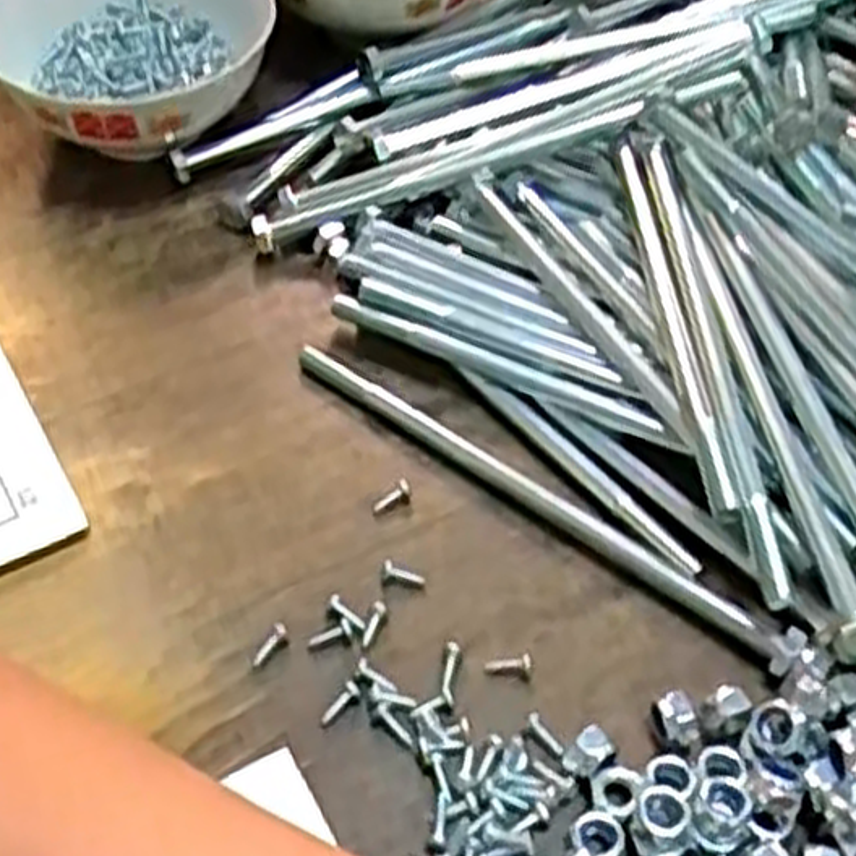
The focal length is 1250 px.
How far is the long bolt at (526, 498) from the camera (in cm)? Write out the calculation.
Edge pixels: (302, 350), (793, 662)
Physical size ≈ 20.7 cm
Size in pixels = √((793 − 302)² + (662 − 350)²) = 582 px
Depth = focal length × physical size ÷ size in pixels = 1250 × 20.7 ÷ 582 = 44.5 cm
